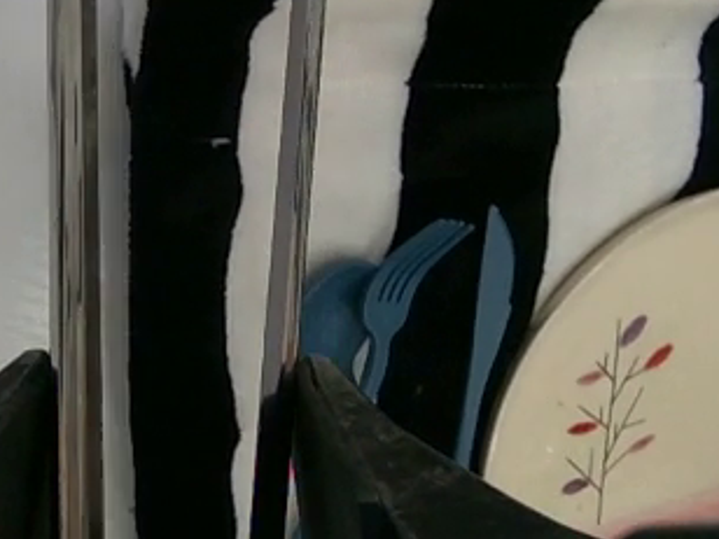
### Is the spot at column 603, row 26 out past 19 cm from the camera?
Yes

### What is the depth value of the spot at column 311, row 211, in cm? Roughly is fine.
About 29 cm

### Which is nearer to the camera, would you say: the spot at column 3, row 33 or the spot at column 610, row 19?
The spot at column 3, row 33

### distance from camera to the spot at column 15, row 320, in cm? Roughly is fine.
About 27 cm

